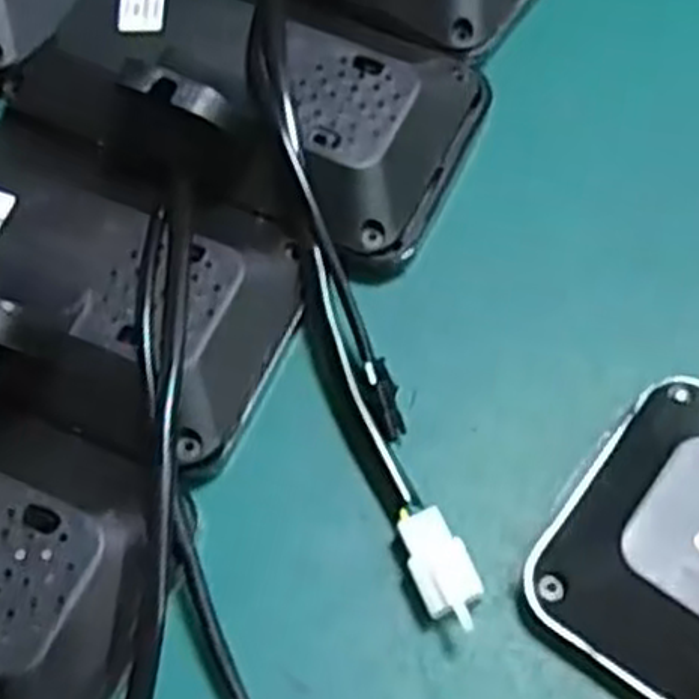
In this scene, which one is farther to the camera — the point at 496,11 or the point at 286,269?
the point at 496,11

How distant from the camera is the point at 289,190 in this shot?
35.4cm

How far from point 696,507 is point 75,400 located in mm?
194

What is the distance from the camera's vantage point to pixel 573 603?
307 millimetres

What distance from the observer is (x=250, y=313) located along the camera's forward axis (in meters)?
0.340

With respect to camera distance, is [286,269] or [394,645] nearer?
[394,645]

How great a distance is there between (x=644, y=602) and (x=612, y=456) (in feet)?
0.150

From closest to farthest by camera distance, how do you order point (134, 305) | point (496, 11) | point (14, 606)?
point (14, 606), point (134, 305), point (496, 11)

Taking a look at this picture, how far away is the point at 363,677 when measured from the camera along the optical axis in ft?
1.018

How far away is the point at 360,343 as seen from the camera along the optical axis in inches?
13.68

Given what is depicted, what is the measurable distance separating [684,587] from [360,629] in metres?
0.093

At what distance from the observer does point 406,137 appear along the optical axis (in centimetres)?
36.7

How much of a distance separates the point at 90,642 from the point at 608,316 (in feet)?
0.655

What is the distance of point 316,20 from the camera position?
0.418 metres

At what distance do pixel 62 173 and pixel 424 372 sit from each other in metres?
0.143

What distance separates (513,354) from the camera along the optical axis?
1.193 ft

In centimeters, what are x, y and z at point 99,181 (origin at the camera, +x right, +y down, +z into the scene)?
(-8.6, -5.8, 36.8)

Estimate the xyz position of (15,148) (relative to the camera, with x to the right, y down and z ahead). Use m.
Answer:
(-0.120, -0.072, 0.385)

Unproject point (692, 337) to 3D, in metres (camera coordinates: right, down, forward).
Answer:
(0.117, -0.004, 0.368)

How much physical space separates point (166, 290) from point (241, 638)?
107mm

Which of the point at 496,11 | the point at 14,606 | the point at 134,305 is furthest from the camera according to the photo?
the point at 496,11

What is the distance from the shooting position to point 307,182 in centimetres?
35.2

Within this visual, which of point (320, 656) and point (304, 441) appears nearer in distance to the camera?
point (320, 656)
